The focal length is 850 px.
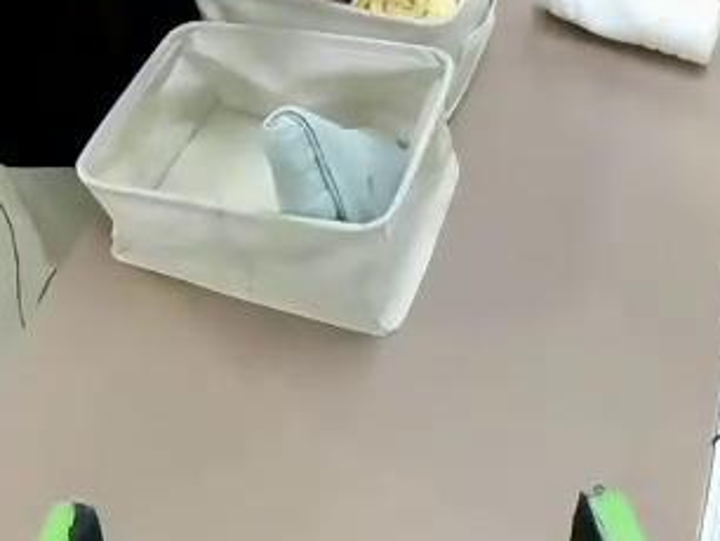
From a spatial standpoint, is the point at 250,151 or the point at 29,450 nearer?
the point at 29,450

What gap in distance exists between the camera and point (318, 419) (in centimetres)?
67.2

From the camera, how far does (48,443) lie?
0.66 meters

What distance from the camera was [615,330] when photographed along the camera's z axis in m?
0.71

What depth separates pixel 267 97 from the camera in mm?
818

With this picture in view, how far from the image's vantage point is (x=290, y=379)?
694 millimetres

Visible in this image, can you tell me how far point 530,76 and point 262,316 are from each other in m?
0.40

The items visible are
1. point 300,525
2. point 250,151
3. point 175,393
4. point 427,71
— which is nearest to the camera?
point 300,525

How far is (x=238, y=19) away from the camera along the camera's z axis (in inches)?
31.79

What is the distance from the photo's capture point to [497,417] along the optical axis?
670 mm

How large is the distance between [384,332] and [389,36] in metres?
0.27

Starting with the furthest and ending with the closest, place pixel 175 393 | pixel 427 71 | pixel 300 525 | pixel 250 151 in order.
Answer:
1. pixel 250 151
2. pixel 427 71
3. pixel 175 393
4. pixel 300 525

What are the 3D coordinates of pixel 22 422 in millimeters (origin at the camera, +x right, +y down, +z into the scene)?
(-285, 128, 675)

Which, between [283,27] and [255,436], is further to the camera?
[283,27]

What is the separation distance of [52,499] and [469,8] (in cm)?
57.1

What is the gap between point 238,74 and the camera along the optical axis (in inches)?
31.60

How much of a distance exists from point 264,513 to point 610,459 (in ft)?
0.90

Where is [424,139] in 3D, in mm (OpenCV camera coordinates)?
(50, -101, 654)

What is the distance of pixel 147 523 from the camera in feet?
2.05

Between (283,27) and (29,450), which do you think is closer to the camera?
(29,450)

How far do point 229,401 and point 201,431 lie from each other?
0.04m

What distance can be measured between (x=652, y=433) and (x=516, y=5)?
0.54 metres

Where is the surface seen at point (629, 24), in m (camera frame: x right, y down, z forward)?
(0.295, -0.268, 0.874)
